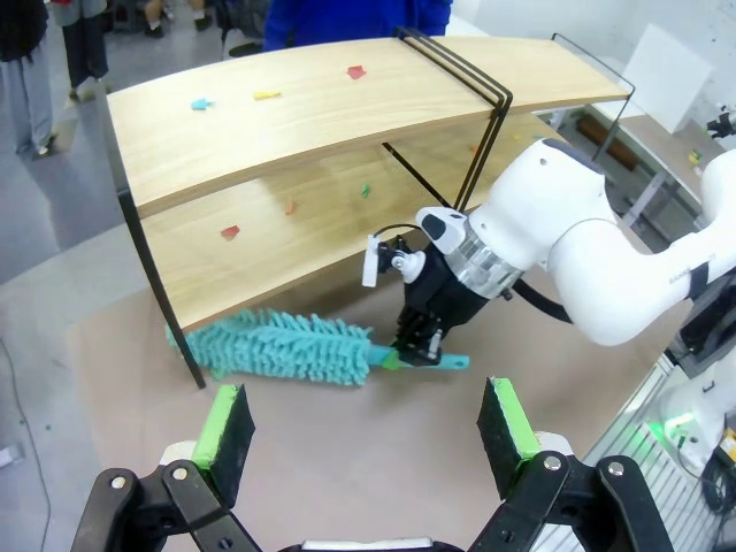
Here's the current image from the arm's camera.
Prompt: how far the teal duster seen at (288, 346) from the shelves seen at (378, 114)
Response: Around 0.312 metres, point to point.

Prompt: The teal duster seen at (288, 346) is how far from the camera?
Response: About 0.535 metres.

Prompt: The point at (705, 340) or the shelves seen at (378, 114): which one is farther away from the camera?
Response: The point at (705, 340) sits farther back.

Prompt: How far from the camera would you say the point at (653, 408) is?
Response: The camera is 0.782 metres from the point at (653, 408).

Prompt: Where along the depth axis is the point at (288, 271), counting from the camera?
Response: Estimated at 0.487 metres.

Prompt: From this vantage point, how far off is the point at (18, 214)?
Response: I'd estimate 1.539 metres.

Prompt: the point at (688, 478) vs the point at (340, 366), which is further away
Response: The more distant is the point at (688, 478).

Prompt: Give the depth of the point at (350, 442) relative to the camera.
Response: It's roughly 0.538 metres from the lens.

